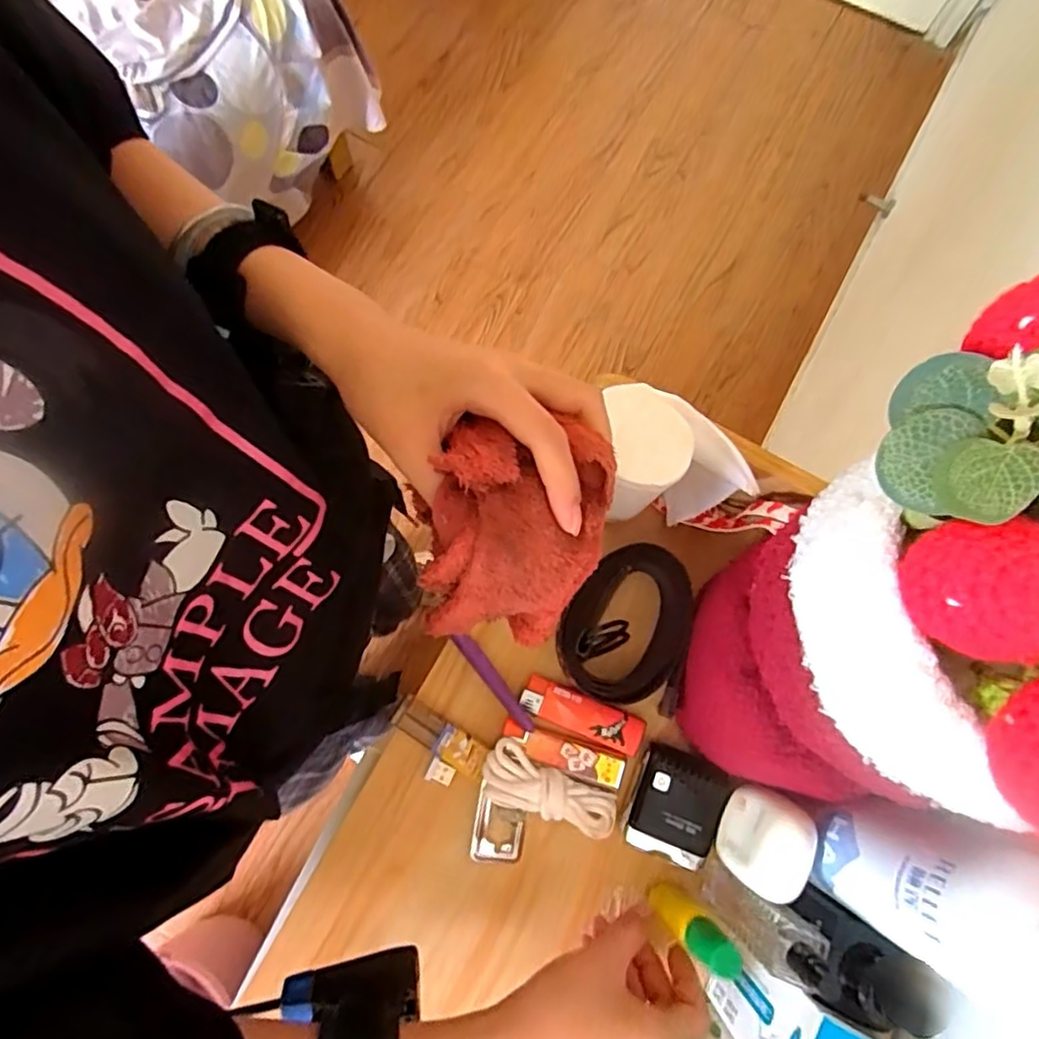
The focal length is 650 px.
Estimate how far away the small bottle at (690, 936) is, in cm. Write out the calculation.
Edge pixels: (652, 886), (739, 977)
Physical size: about 6.9 cm
Apparent size = sqrt((739 - 652)^2 + (977 - 886)^2) = 126 px
Depth = focal length * physical size / apparent size = 650 * 6.9 / 126 = 35.6 cm
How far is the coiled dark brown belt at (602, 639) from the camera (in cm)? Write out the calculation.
Edge pixels: (628, 544), (628, 705)
Physical size: about 10.3 cm
Apparent size = 705 - 544 = 161 px
Depth = focal length * physical size / apparent size = 650 * 10.3 / 161 = 41.6 cm
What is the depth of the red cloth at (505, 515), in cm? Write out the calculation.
Edge pixels: (553, 414), (552, 634)
Physical size: about 9.7 cm
Apparent size = sqrt((553 - 552)^2 + (634 - 414)^2) = 220 px
Depth = focal length * physical size / apparent size = 650 * 9.7 / 220 = 28.7 cm
